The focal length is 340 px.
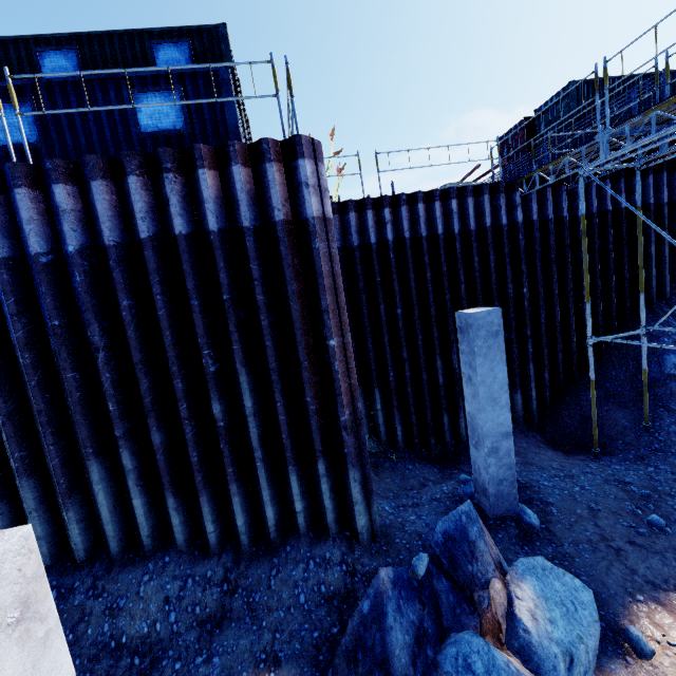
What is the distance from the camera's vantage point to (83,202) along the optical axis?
196 inches

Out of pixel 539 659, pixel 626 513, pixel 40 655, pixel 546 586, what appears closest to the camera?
pixel 40 655

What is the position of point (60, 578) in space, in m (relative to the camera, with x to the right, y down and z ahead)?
(-4.30, 3.73, 5.24)

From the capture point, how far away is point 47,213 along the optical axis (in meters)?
4.93

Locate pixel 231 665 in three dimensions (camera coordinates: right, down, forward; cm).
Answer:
(-147, 454, 468)

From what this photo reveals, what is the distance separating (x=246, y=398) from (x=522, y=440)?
8657 mm

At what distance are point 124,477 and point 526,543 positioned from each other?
283 inches

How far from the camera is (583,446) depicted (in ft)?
32.2

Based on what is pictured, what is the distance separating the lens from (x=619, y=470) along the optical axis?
8062mm

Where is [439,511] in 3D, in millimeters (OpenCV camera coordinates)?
(2176, 3709, 7215)

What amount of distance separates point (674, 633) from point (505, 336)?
7.23m

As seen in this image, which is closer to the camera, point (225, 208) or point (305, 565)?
point (225, 208)

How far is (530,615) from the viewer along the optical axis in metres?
4.03

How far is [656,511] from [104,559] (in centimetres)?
1006

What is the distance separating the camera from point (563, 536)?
639 cm

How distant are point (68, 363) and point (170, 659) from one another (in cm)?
448

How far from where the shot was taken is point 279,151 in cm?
526

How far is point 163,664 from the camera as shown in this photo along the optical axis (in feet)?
15.5

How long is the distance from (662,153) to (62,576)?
13.9 metres

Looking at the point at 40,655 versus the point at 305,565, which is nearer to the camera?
the point at 40,655

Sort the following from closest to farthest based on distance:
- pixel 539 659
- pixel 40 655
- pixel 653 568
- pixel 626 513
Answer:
pixel 40 655 → pixel 539 659 → pixel 653 568 → pixel 626 513

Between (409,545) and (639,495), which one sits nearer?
(409,545)

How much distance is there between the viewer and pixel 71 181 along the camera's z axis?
489 cm
